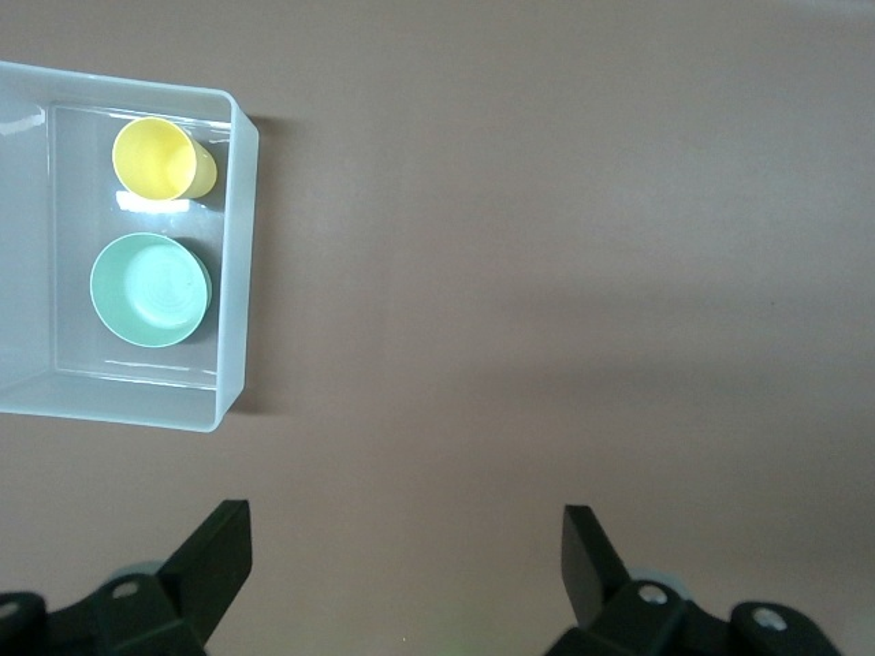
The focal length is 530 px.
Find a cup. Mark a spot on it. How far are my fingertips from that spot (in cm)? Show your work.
Where the fingertips would meet: pixel (408, 534), depth ≈ 16.4 cm
Cup: pixel (159, 163), depth ≈ 54.5 cm
Forward = object depth - fingertip depth = 54.5 - 16.4 = 38.1 cm
Right of the fingertips ≈ -28.2 cm
Down from the fingertips ≈ -23.9 cm
Distance = √(forward² + right² + down²) = √(38.1² + (-28.2)² + (-23.9)²) = 53.1 cm
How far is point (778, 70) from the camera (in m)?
0.58
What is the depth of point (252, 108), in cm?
56.6
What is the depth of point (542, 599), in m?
0.68
